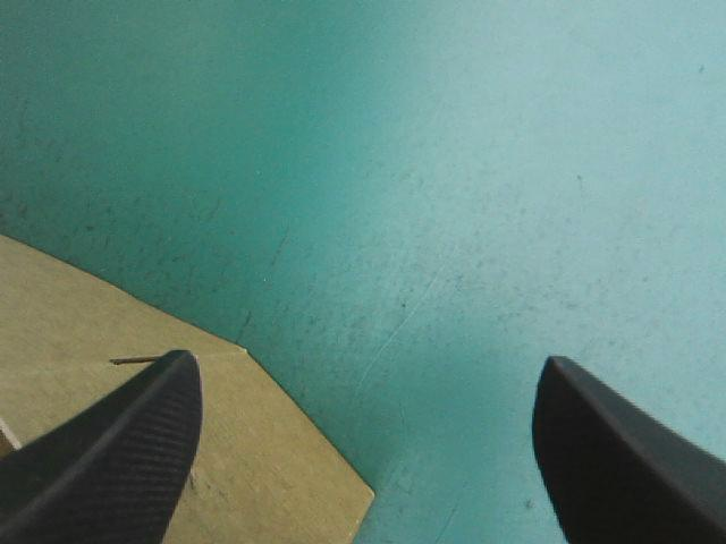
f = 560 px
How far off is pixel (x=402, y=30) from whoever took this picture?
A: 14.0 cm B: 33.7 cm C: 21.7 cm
B: 33.7 cm
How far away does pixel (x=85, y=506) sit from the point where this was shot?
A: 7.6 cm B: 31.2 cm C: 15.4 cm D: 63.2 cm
A: 7.6 cm
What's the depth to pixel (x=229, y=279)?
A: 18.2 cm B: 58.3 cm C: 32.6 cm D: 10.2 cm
C: 32.6 cm
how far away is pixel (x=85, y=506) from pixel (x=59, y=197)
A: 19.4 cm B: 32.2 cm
B: 32.2 cm
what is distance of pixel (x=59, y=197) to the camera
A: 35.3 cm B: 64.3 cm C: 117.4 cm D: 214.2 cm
A: 35.3 cm
